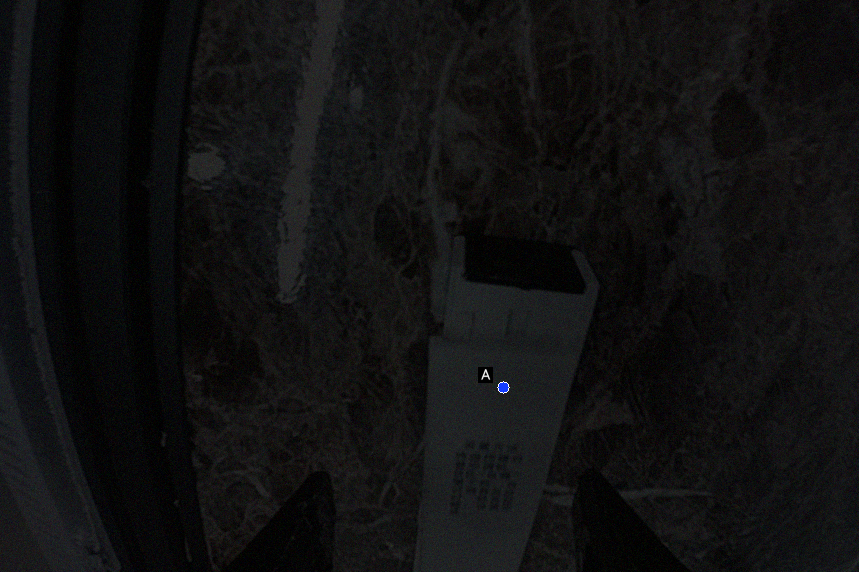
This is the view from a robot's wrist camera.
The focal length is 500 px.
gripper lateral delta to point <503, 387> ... 1.0 cm right
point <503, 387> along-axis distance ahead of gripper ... 1.1 cm
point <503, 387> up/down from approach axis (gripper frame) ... 2.1 cm up
